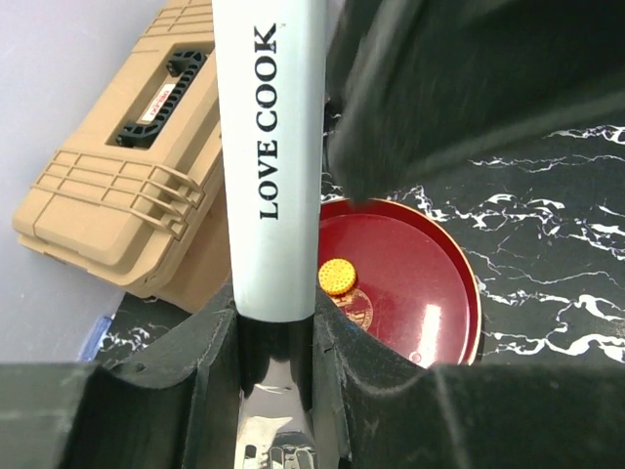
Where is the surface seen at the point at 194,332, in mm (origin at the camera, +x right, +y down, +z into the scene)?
(-27, 22, 94)

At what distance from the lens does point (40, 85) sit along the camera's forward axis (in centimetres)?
53.0

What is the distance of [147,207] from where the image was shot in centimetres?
40.9

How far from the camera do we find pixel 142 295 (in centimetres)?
42.1

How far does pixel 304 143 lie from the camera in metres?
0.092

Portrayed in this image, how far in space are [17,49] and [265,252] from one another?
589 mm

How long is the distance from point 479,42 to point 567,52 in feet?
0.046

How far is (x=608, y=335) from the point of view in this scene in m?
0.417

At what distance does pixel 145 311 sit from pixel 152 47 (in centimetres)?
37.4

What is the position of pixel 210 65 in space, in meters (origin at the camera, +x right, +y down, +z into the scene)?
(-0.118, -0.194, 0.479)

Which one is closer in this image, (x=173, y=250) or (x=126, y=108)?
(x=173, y=250)

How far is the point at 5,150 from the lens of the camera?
501 mm

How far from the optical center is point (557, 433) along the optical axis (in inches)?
1.24

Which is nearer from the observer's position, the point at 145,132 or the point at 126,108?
the point at 145,132

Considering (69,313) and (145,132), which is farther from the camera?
(69,313)

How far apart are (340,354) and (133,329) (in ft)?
1.972

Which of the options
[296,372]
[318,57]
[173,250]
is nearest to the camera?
[318,57]

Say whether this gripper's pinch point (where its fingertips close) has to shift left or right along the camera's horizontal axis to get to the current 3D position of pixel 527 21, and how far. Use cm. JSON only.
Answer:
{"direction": "right", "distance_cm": 4.6}

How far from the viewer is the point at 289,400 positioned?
120 millimetres

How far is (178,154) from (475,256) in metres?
0.350

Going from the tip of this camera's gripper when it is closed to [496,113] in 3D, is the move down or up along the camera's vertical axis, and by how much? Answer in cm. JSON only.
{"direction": "up", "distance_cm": 4.0}

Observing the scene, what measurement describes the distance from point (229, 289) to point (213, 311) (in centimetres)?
1.9

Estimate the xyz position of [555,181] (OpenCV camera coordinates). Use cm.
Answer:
(28.3, -6.2, 51.2)

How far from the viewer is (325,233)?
573mm

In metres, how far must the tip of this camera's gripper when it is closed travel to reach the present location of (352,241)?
0.410

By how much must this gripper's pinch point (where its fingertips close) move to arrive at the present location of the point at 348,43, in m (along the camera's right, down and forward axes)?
(0.026, -0.086, 0.001)

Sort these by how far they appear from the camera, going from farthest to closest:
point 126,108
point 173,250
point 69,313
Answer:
point 69,313
point 126,108
point 173,250
